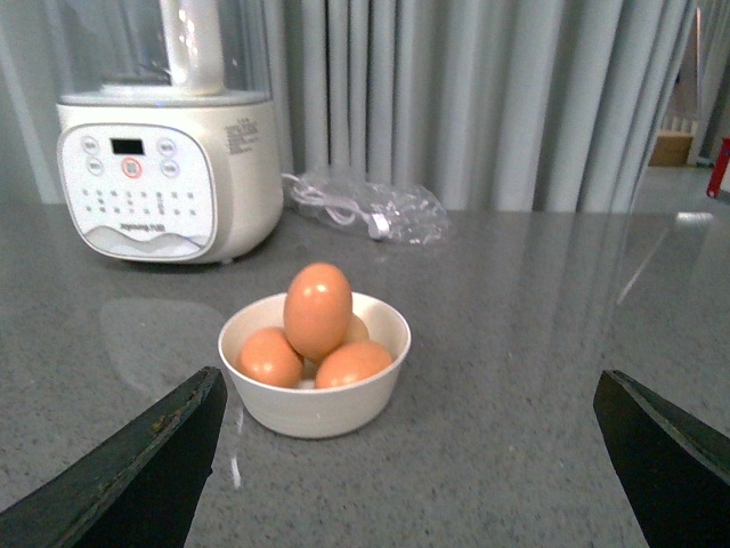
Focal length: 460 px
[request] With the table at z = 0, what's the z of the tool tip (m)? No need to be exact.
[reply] about 0.14 metres
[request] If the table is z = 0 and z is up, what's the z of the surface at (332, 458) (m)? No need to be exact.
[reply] about 0.00 metres
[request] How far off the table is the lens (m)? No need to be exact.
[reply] about 0.20 metres
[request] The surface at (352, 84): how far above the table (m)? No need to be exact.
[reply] about 0.18 metres
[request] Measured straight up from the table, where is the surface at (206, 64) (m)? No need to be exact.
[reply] about 0.21 metres
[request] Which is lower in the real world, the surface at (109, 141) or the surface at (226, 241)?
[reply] the surface at (226, 241)
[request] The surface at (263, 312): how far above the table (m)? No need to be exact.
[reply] about 0.04 metres
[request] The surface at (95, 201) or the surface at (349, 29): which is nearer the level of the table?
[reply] the surface at (95, 201)
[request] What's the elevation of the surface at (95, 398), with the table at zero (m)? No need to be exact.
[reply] about 0.00 metres
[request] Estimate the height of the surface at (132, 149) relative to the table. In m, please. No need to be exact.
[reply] about 0.13 metres
